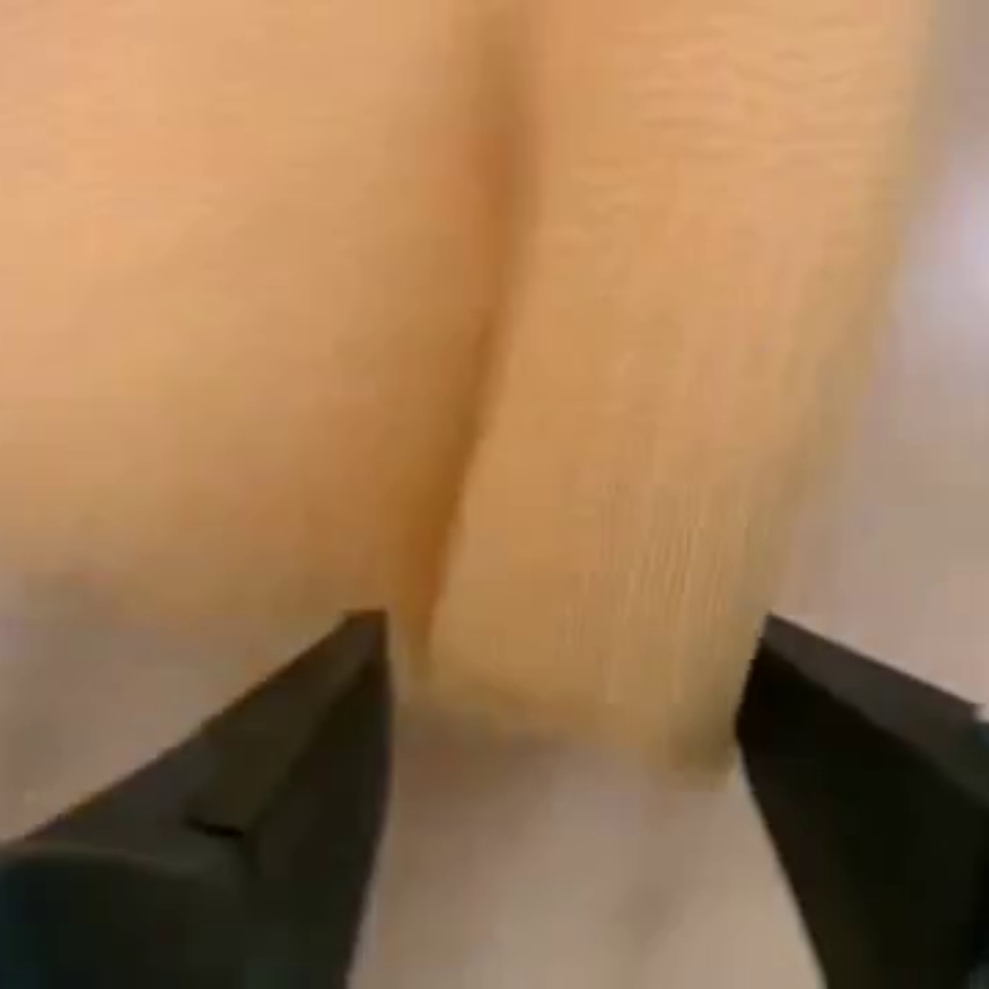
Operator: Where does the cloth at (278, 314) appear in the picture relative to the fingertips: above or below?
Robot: above
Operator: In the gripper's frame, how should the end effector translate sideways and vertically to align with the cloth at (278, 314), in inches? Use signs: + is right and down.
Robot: (-1.5, -1.5)
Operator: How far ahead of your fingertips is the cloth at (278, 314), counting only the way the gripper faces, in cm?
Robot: 3.5
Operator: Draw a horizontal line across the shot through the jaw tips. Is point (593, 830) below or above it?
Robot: below
